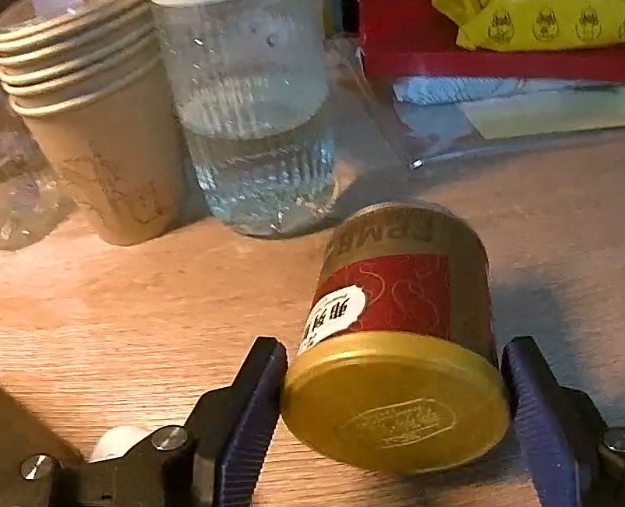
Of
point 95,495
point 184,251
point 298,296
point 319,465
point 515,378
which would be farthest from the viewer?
point 184,251

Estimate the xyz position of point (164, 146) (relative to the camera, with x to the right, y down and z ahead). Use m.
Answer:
(-0.065, -0.044, 0.196)

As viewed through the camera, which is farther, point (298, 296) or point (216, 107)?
point (298, 296)

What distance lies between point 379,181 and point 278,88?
0.084 meters

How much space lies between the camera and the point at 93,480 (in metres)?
0.075

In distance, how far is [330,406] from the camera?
105 millimetres

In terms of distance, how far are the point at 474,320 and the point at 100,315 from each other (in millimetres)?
156

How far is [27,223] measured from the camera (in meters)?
0.220

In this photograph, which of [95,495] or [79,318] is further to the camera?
[79,318]

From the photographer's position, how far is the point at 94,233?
0.227m

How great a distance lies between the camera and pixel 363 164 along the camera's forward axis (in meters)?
0.239

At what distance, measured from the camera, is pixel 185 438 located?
0.266 ft

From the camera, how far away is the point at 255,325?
0.599 ft

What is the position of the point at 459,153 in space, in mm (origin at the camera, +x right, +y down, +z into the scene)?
(75, -52, 236)

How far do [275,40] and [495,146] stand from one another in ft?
0.471

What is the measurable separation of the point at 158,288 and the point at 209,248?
1.16 inches

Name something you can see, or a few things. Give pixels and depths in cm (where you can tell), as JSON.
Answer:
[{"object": "gold lid", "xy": [398, 405], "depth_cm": 10.0}, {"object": "water bottle", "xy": [238, 22]}]

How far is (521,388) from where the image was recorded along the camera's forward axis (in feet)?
0.311
